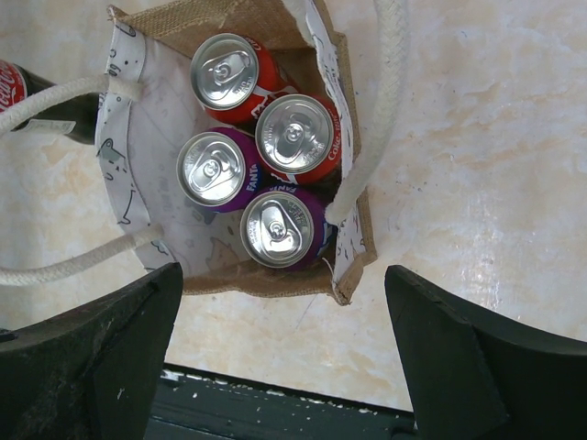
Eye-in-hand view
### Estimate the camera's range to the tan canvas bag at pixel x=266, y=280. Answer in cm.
23.8

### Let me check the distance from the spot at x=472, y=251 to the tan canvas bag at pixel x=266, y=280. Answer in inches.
7.9

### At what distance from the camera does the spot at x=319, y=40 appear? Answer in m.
0.199

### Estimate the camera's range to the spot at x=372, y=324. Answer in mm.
354

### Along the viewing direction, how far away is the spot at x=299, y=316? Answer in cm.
37.4

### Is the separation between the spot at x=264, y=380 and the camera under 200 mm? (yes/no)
no

